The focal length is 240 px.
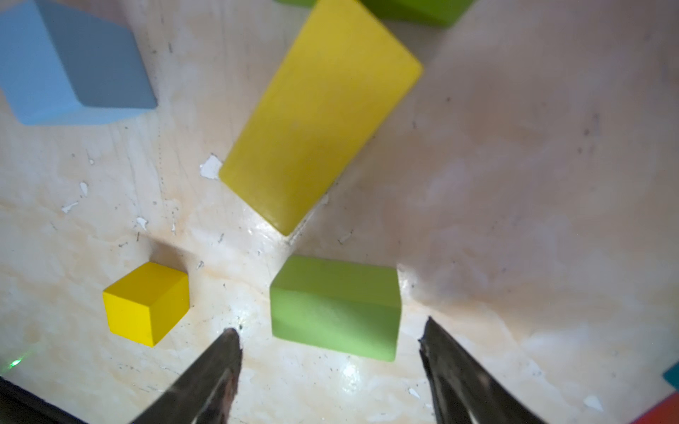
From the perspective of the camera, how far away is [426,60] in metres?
0.081

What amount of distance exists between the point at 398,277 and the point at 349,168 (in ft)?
0.167

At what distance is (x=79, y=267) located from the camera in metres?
0.148

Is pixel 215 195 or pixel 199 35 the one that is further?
pixel 215 195

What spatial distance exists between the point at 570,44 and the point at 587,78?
0.037ft

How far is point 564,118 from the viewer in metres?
0.078

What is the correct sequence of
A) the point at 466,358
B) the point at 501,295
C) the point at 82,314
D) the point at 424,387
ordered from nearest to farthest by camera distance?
the point at 466,358 → the point at 501,295 → the point at 424,387 → the point at 82,314

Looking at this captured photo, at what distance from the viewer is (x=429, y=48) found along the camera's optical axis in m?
0.080

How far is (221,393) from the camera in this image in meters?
0.083

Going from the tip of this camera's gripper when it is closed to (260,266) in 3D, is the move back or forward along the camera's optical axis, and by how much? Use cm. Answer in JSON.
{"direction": "forward", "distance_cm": 2.5}

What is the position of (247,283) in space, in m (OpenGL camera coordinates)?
(-0.044, -0.039, -0.126)

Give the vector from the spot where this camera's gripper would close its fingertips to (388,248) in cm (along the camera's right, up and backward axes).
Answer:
(2.4, 3.3, -0.9)

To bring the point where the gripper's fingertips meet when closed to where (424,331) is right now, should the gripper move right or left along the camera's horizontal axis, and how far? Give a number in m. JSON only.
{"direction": "right", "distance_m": 0.043}

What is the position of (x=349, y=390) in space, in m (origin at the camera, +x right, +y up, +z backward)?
(0.010, -0.098, -0.135)

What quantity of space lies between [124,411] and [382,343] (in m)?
0.235

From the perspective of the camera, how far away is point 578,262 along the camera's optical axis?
91mm

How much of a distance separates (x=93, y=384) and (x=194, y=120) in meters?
0.225

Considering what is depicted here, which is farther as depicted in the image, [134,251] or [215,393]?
[134,251]

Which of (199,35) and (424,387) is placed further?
(424,387)

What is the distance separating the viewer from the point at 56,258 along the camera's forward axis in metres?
0.149

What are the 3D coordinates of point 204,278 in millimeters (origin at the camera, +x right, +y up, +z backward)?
(-69, -38, -130)

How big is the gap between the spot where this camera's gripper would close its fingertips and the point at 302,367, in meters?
0.058

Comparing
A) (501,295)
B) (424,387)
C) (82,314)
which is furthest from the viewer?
(82,314)

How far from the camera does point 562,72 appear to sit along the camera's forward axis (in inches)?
2.95

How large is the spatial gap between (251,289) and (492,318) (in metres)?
0.115

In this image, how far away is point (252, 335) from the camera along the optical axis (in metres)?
0.137

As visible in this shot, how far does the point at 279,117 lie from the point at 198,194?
0.069 metres
